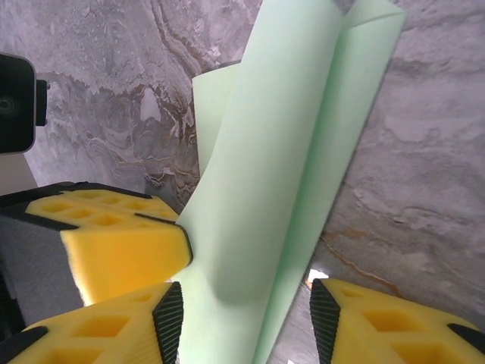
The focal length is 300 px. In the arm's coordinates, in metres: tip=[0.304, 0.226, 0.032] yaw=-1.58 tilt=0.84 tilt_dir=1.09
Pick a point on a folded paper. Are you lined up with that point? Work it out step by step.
Folded paper: pixel (280, 174)
Going straight down, the gripper lands at: (272, 281)
Offset right in the image ≈ 0.007 m
Offset up in the image ≈ 0.037 m
Image right, in the arm's axes = (cos(yaw), sin(yaw)) = (cos(-1.58), sin(-1.58)) = (-0.009, -1.000)
Image up, in the arm's axes = (-sin(yaw), cos(yaw)) = (1.000, -0.009)
Move = offset right * image right + offset up * image up = 0.007 * (-0.009, -1.000) + 0.037 * (1.000, -0.009) = (0.037, -0.007) m
Target = tip + move = (0.304, 0.226) + (0.037, -0.007) = (0.341, 0.219) m
Length of the move = sqrt(0.037^2 + (-0.007)^2) = 0.038 m
Lined up (within 0.02 m)? 0.038 >= 0.02, so no
